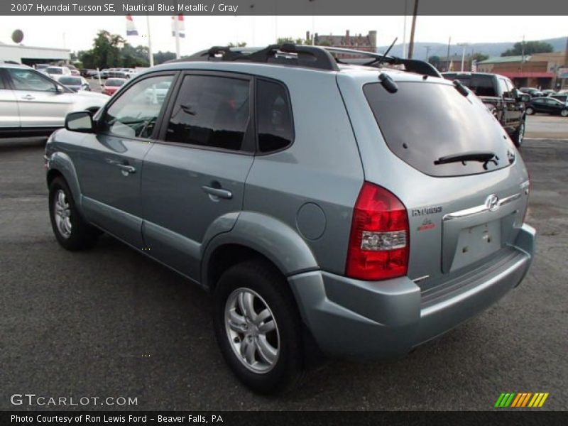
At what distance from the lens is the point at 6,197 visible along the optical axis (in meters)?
6.67

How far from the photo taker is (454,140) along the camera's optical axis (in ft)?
8.09

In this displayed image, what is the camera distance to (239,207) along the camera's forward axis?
2.50 meters

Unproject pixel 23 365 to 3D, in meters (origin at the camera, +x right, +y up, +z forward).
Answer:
(-1.54, -0.90, 2.73)

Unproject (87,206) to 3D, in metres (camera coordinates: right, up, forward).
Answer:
(-1.70, 0.06, 4.01)

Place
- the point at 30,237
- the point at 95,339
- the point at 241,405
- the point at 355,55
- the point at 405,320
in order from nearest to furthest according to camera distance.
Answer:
the point at 405,320 < the point at 241,405 < the point at 95,339 < the point at 355,55 < the point at 30,237

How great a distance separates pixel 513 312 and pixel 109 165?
330 cm

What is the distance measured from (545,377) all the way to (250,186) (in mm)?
2068

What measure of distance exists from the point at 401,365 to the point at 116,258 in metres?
2.84

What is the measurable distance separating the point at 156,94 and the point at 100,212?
1.12m

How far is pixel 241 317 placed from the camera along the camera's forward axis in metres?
2.63

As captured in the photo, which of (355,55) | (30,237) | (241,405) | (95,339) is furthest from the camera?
(30,237)

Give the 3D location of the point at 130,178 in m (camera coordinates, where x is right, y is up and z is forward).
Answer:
(-1.13, 0.25, 3.40)

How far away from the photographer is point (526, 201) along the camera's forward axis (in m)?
2.89

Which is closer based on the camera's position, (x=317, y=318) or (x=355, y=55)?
(x=317, y=318)

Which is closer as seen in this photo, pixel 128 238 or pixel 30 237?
pixel 128 238

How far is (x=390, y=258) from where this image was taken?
208cm

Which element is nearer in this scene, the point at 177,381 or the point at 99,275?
the point at 177,381

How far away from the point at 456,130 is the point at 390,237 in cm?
87

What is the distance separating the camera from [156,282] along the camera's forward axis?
391 cm

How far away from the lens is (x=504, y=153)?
2.76 m

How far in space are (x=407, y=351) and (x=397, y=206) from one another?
0.70 metres

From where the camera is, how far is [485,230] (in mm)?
2496
